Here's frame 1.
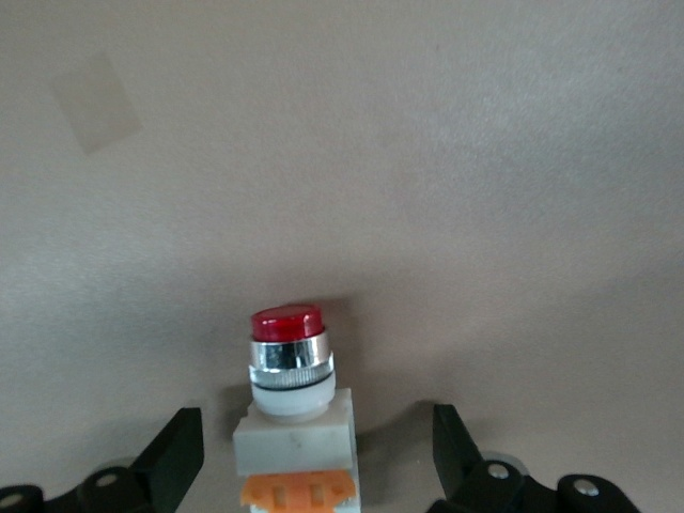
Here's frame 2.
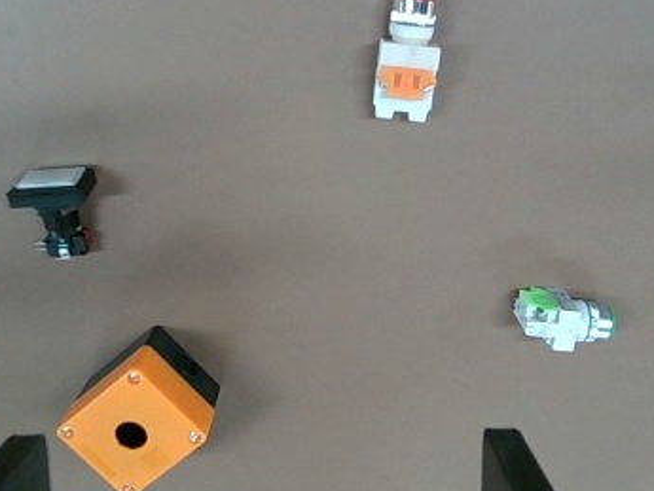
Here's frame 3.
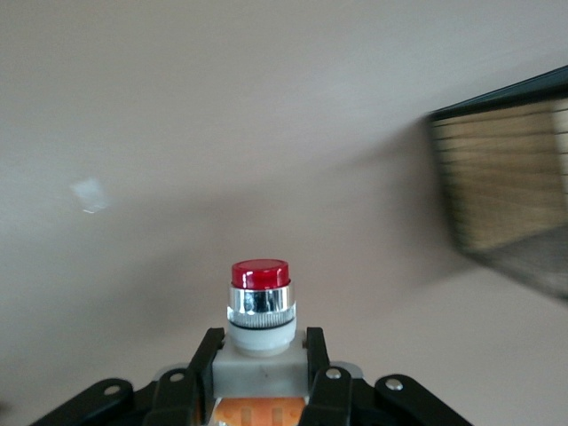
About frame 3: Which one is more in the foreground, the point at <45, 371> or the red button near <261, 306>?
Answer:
the red button near <261, 306>
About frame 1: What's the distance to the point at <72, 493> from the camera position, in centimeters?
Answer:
10.7 cm
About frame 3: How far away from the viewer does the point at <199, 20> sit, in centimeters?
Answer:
31.7 cm
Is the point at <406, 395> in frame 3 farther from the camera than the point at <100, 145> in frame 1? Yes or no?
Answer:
no
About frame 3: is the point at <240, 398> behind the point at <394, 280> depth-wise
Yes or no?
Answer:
no
